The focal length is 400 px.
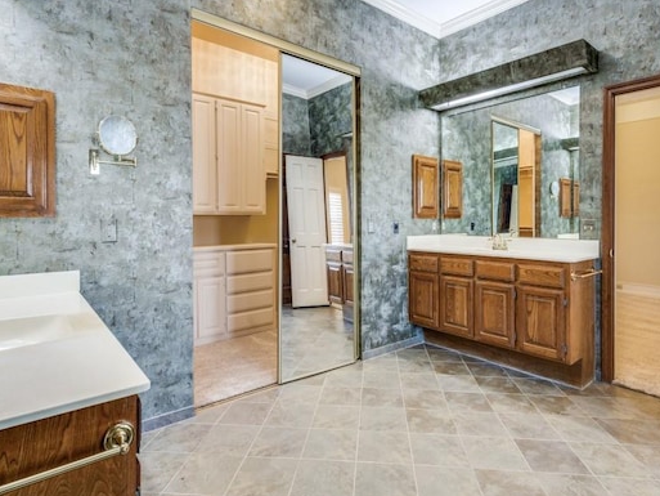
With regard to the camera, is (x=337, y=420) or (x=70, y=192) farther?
(x=337, y=420)

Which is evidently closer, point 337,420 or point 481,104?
point 337,420

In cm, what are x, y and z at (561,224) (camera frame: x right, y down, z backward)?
(191, -19, -318)

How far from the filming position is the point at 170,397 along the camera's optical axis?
251 cm

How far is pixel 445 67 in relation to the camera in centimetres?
398

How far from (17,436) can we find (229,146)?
11.7 ft

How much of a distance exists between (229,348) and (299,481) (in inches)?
83.8

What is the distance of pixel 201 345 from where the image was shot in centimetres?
399

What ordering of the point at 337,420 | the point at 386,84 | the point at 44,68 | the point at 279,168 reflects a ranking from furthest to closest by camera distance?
the point at 386,84, the point at 279,168, the point at 337,420, the point at 44,68

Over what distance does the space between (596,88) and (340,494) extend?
126 inches

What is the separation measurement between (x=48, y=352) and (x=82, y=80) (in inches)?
62.2

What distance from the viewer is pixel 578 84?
9.70 feet

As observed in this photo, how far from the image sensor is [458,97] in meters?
3.53

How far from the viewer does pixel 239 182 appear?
4.16 m

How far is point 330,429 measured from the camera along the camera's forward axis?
2.40m

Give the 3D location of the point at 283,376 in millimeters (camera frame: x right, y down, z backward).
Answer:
(-346, 972, -3106)

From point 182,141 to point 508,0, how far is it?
3.06m

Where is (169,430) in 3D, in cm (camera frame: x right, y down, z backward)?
(-94, 106, -244)

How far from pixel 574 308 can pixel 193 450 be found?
2.59m

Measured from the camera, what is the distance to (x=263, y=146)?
427cm

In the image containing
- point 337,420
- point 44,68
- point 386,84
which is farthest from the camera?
point 386,84

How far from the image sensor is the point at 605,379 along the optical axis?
9.67ft

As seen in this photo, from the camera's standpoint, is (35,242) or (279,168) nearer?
(35,242)
